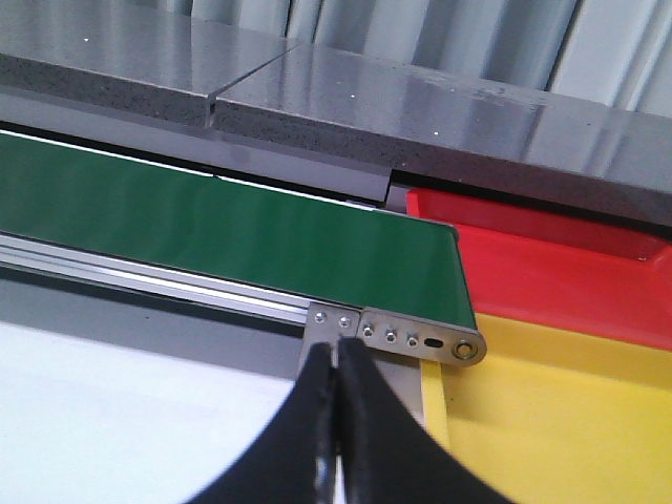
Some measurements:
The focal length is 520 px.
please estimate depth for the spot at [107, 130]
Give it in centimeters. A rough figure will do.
I'd say 64cm.
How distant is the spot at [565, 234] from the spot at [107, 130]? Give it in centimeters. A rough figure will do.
57cm or so.
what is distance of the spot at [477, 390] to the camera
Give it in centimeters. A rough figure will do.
38cm.
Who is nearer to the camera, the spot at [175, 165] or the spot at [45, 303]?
Should be the spot at [45, 303].
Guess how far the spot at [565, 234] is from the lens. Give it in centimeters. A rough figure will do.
About 63cm from the camera.
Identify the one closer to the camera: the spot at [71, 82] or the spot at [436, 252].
It's the spot at [436, 252].
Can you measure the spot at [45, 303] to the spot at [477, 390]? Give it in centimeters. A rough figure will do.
I get 32cm.
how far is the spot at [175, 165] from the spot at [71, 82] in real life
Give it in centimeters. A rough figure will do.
That's roughly 15cm.
